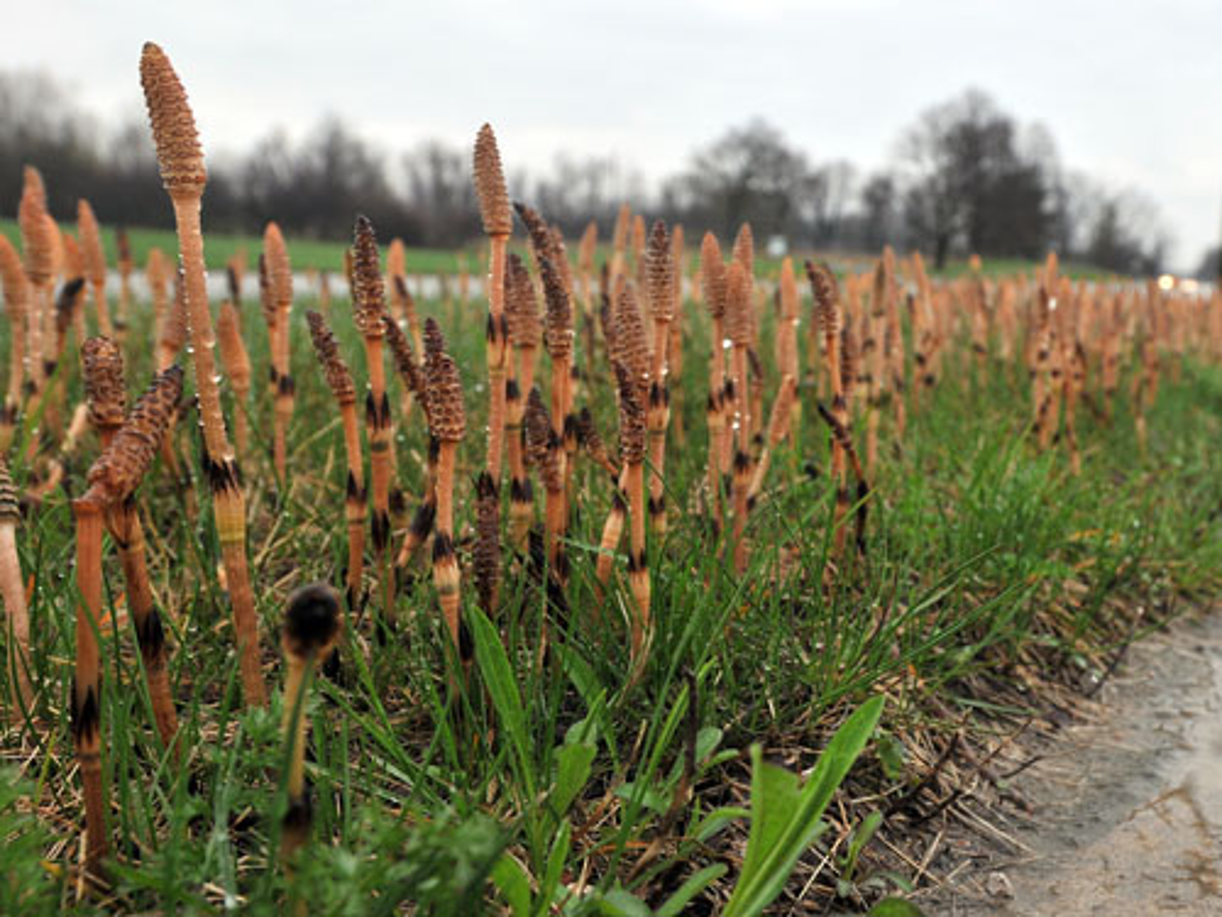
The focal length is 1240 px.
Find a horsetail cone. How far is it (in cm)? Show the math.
Pixel: (204, 341)
Edge pixels: (150, 42), (257, 703)
Apparent size = √((257 − 150)² + (703 − 42)²) = 670 px
Physical size ≈ 17.0 cm
Depth = focal length × physical size ÷ apparent size = 1240 × 17.0 ÷ 670 = 31.5 cm
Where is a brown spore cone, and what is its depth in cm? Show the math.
Pixel: (172, 123)
Edge pixels: (150, 42), (191, 191)
Apparent size = √((191 − 150)² + (191 − 42)²) = 155 px
Physical size ≈ 3.9 cm
Depth = focal length × physical size ÷ apparent size = 1240 × 3.9 ÷ 155 = 31.2 cm
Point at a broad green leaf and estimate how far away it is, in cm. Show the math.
Pixel: (502, 693)
Edge pixels: (477, 610), (534, 795)
Apparent size = √((534 − 477)² + (795 − 610)²) = 194 px
Physical size ≈ 5.6 cm
Depth = focal length × physical size ÷ apparent size = 1240 × 5.6 ÷ 194 = 35.8 cm
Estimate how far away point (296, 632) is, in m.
0.252
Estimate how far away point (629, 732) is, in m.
0.403
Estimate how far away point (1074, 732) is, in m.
0.489
